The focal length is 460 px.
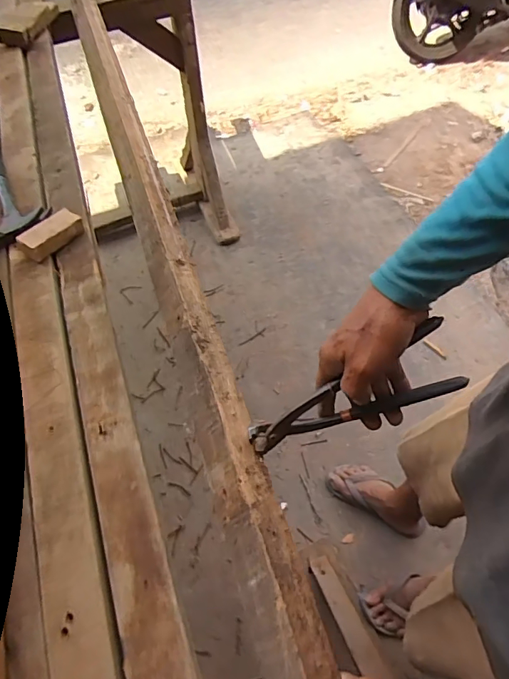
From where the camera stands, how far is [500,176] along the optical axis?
0.34m

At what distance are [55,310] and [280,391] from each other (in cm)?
85.4

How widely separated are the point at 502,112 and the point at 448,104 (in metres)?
0.25

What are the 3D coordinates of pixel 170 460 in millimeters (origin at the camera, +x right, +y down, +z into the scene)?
(-237, 339, 1302)

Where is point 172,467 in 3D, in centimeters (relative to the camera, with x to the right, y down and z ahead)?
(-22.9, 35.5, 128.8)

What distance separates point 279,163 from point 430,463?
1.64 metres

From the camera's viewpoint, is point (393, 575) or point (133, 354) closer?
point (393, 575)

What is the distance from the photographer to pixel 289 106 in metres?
2.28

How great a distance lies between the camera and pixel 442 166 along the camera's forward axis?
1.97 meters

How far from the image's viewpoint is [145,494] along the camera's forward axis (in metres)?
0.49

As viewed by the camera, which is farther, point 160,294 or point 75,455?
point 160,294

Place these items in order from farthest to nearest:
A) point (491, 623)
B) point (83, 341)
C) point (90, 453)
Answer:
point (83, 341) → point (90, 453) → point (491, 623)

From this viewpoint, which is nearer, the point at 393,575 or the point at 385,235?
the point at 393,575

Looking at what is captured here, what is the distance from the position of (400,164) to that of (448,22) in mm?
975

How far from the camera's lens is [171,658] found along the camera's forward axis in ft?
1.35

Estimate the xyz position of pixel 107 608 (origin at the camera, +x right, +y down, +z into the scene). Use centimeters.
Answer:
(-13.7, 25.1, 43.3)

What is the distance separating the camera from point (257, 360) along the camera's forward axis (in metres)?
1.46

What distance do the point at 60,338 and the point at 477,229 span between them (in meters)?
0.49

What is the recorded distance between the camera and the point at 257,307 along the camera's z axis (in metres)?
1.56

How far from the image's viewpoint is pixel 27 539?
477 millimetres

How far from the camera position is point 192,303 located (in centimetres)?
58.5

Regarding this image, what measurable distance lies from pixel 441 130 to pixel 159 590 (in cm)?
219.3

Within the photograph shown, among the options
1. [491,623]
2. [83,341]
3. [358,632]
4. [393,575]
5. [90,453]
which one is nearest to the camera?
[491,623]
